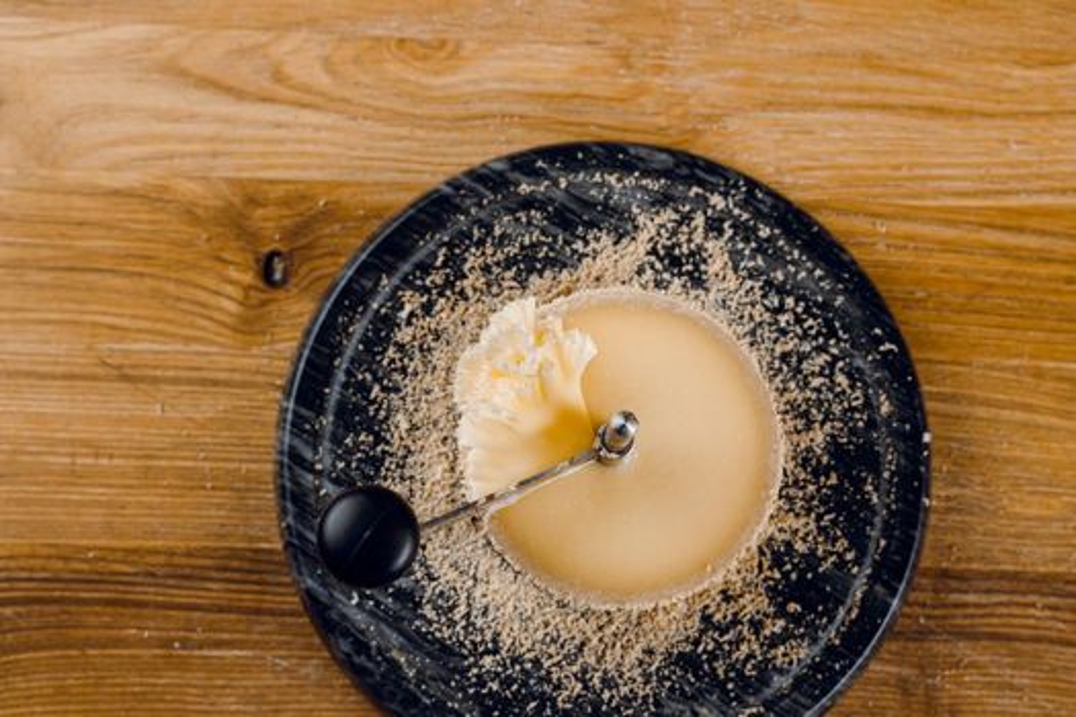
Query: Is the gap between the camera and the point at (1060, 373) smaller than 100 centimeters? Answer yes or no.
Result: Yes
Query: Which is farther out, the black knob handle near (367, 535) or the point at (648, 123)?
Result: The point at (648, 123)
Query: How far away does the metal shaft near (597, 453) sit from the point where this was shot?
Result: Roughly 59.7 centimeters
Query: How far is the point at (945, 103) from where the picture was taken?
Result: Roughly 66.0 centimeters
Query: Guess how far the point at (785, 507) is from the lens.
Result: Roughly 61.5 centimeters
